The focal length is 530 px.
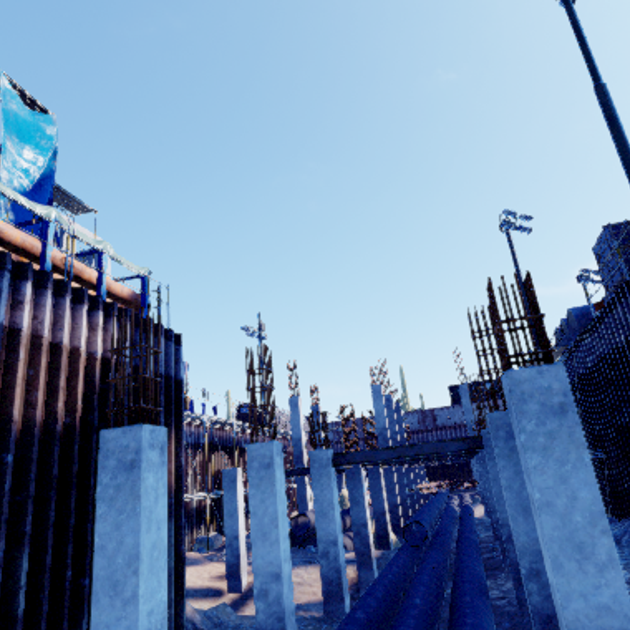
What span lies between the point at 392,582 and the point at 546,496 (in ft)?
21.8

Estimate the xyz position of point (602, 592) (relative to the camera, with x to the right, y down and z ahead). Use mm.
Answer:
(2665, 2536, 5174)

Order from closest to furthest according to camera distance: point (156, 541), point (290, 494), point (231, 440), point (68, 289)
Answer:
point (156, 541), point (68, 289), point (231, 440), point (290, 494)

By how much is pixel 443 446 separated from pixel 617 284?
8.21 meters

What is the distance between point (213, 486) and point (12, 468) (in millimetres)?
25429

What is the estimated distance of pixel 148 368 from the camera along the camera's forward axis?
23.8 feet

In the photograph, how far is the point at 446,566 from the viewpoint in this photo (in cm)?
1355

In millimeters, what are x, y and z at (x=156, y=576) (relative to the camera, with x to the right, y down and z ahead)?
(-1885, 3071, 6667)

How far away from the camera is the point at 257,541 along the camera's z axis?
36.3 feet

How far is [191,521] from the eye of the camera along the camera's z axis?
2996 centimetres

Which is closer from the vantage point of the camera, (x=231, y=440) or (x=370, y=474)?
(x=370, y=474)

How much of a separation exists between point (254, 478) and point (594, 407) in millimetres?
14836

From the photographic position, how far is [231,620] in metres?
14.0

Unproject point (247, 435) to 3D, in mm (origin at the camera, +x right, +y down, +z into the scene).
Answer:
(-4842, 8485, 39443)

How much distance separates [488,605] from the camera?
892cm

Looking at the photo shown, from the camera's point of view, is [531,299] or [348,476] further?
[348,476]

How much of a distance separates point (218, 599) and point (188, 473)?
10601 millimetres

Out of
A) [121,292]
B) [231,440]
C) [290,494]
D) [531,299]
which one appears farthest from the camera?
[290,494]

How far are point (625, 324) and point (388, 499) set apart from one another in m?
18.2

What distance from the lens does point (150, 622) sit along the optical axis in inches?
253

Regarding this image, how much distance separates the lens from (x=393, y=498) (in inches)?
1165

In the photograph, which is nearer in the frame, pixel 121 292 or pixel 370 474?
pixel 121 292

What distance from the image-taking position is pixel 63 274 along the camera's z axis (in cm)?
1166
